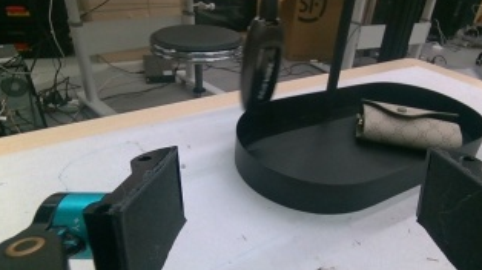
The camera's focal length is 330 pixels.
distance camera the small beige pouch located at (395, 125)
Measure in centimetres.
35.1 cm
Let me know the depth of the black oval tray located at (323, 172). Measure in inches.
12.3 in
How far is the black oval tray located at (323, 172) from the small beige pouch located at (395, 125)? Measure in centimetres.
10.3 cm
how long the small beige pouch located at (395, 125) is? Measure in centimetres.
10.5 cm
